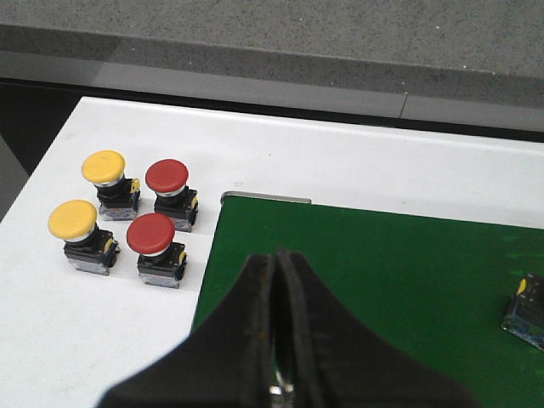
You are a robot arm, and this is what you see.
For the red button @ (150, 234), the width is 1.4 inches.
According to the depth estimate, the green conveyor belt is 12.5 inches from the camera.
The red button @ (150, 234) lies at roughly 13.1 inches from the camera.
